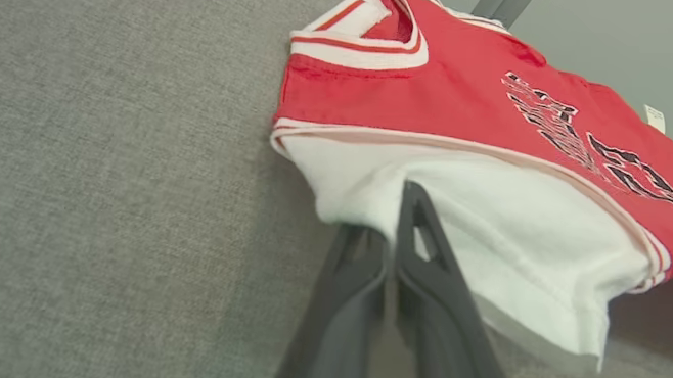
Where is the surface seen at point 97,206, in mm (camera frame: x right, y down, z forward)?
(-73, 5, 159)

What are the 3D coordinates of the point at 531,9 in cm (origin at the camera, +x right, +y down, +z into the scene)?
(24.3, -22.4, 60.1)

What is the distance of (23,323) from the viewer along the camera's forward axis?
0.438ft

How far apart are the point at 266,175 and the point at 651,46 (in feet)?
2.057

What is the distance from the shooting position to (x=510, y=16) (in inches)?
24.06

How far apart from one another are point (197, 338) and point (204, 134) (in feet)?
0.258

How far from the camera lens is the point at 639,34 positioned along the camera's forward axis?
60.2 cm

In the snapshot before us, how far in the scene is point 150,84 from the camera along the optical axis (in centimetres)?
19.8

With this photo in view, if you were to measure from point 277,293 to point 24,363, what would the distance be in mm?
70

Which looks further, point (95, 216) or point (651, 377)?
point (651, 377)

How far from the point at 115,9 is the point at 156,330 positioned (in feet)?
0.466

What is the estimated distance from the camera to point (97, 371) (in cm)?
13.5

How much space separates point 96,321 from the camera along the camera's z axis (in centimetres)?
14.1

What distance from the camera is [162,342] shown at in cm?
14.5

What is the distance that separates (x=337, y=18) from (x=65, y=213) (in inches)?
7.09

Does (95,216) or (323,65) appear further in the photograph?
(323,65)

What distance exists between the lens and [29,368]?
0.423ft

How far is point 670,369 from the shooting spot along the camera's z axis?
23.0 cm

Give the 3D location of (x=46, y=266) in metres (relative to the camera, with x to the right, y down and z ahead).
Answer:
(-0.080, 0.021, 0.143)
